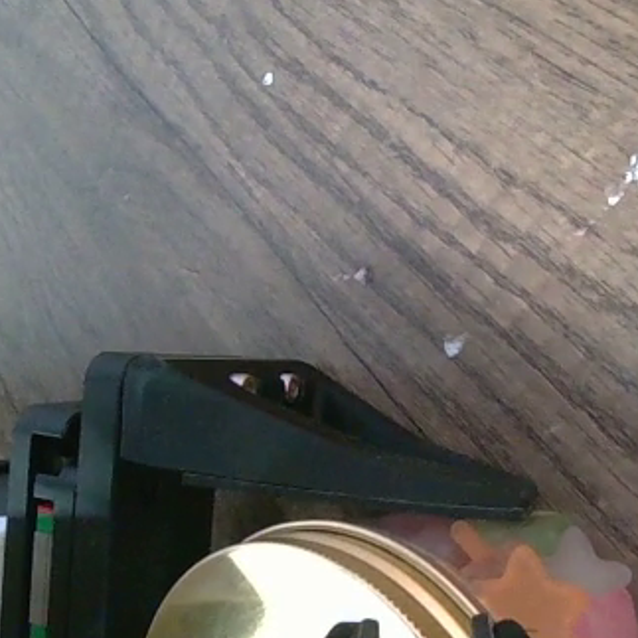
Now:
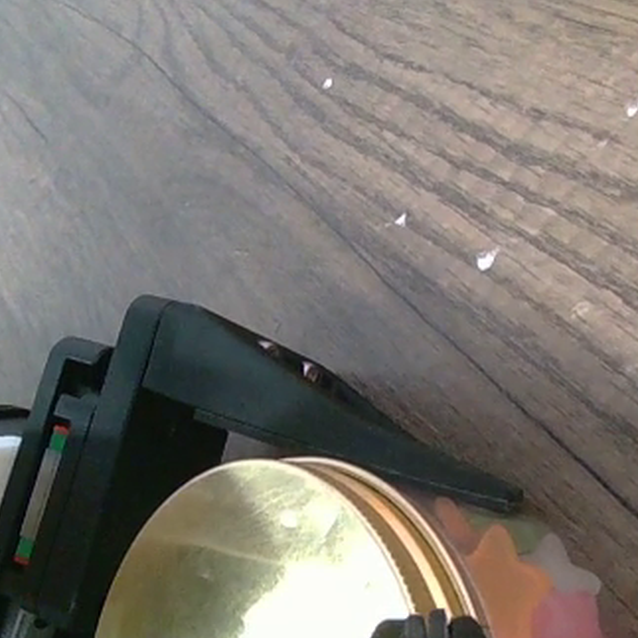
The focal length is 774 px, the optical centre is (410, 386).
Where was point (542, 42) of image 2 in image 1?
[511, 82]
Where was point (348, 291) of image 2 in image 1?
[309, 345]
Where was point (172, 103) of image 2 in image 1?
[94, 63]
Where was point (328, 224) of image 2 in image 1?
[282, 260]
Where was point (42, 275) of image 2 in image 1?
out of view
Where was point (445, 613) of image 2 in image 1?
on the gripper
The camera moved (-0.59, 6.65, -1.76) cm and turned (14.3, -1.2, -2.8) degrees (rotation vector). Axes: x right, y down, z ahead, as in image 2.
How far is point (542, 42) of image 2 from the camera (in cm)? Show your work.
In image 1: (511, 82)
Lens distortion: small
Corrected for the turn = (511, 82) rotated by (-14.3, 1.2, 2.8) degrees = (530, 294)
Disparity in y = 294 − 42 = 252 px
Pixels from centre = 294 − 386 = -92 px
Depth = (focal length × move down − pixels from centre × move ahead) ÷ disparity = (774 × 6.65 − (-92) × (-1.76)) ÷ 252 = (5147.1 − 161.92) ÷ 252 = 4985.18 ÷ 252 = 19.8 cm
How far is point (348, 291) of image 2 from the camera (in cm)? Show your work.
In image 1: (309, 345)
Lens distortion: small
Corrected for the turn = (309, 345) rotated by (-14.3, 1.2, 2.8) degrees = (321, 535)
Disparity in y = 535 − 291 = 244 px
Pixels from centre = 535 − 386 = 149 px
Depth = (focal length × move down − pixels from centre × move ahead) ÷ disparity = (774 × 6.65 − 149 × (-1.76)) ÷ 244 = (5147.1 − (-262.24)) ÷ 244 = 5409.34 ÷ 244 = 22.2 cm
